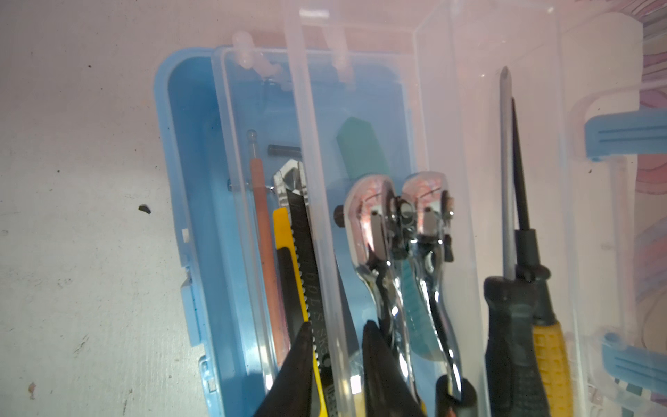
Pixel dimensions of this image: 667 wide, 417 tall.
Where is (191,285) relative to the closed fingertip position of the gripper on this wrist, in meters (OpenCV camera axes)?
(-0.077, -0.010, 0.032)

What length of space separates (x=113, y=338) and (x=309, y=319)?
0.165 meters

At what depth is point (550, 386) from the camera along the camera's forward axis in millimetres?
110

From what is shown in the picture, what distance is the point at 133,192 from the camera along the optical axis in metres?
0.177

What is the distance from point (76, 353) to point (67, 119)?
0.512ft

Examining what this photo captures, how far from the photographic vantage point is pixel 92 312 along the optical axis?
0.170m

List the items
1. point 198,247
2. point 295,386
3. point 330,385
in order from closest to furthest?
point 295,386 → point 330,385 → point 198,247

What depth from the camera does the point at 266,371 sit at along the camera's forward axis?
149mm

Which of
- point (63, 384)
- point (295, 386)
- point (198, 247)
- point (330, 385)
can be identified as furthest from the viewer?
point (63, 384)

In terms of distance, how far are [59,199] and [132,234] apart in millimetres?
48

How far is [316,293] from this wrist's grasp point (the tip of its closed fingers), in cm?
3.0

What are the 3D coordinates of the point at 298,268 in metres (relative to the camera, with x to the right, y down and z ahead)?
(-0.020, 0.032, 0.127)

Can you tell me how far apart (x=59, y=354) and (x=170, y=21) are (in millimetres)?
243

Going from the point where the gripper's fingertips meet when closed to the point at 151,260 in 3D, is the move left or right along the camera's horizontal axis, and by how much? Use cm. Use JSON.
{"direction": "left", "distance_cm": 14.3}

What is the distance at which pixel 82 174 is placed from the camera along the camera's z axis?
0.167 meters

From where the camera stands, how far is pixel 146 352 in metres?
0.181

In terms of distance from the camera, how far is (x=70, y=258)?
0.544ft

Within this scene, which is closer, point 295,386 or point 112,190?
point 295,386

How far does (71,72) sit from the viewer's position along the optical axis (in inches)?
6.51

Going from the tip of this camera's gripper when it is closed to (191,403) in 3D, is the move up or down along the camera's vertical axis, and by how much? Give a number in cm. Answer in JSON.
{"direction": "down", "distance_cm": 10.1}

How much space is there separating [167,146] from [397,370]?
0.460ft

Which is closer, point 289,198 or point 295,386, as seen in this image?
point 295,386

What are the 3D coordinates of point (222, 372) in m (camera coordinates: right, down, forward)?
(-0.065, 0.091, 0.135)

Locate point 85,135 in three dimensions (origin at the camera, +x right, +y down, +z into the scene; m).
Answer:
(-0.181, -0.047, 0.168)

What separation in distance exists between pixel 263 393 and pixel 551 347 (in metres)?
0.197

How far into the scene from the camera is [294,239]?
0.130 meters

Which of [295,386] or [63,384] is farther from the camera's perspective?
[63,384]
